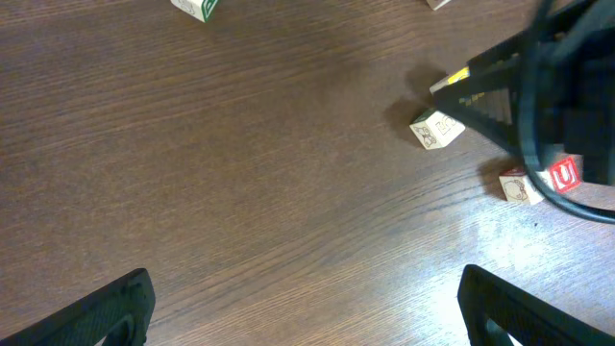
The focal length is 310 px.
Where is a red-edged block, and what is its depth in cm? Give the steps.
Location: (562, 171)
Opposite edges: (560, 160), (569, 191)
Span in pixels = √((569 - 560)² + (191 - 160)²) = 32 px
Real span ≈ 3.2 cm
Depth = focal length × real span / span in pixels = 310 × 3.2 / 32 = 31.0 cm
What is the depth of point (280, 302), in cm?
28.1
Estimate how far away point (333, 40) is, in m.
0.296
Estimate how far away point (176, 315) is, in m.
0.264
